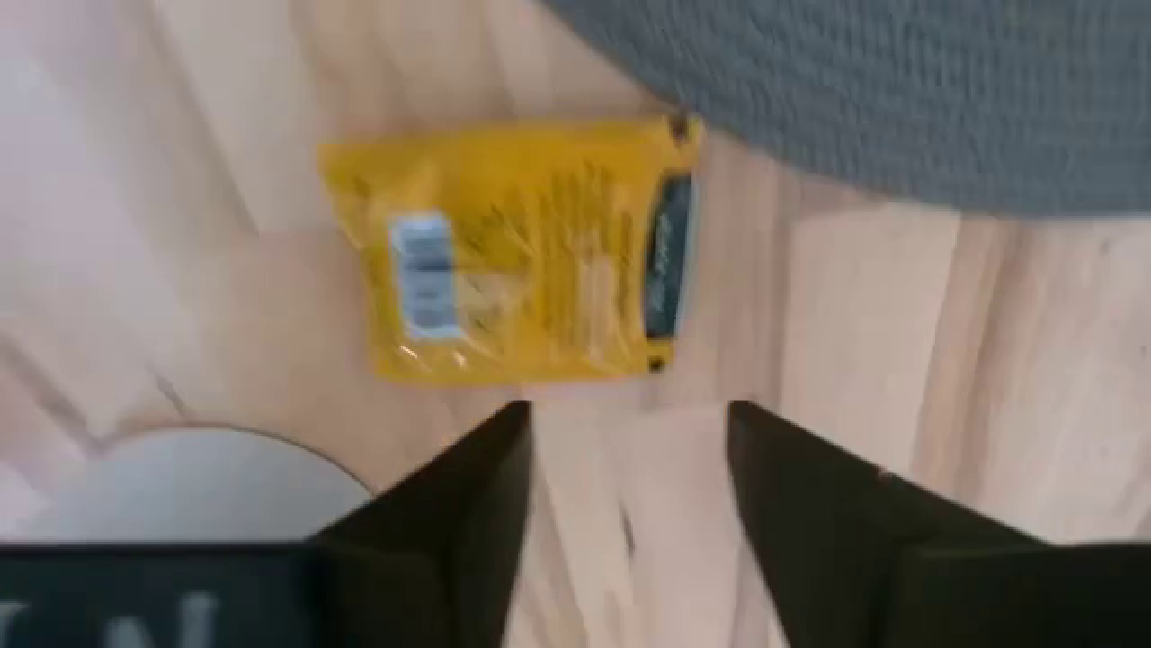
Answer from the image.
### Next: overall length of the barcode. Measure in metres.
0.028 metres

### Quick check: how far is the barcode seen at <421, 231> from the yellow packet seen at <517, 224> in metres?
0.020 metres

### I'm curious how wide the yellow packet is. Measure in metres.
0.072 metres

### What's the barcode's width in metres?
0.012 metres

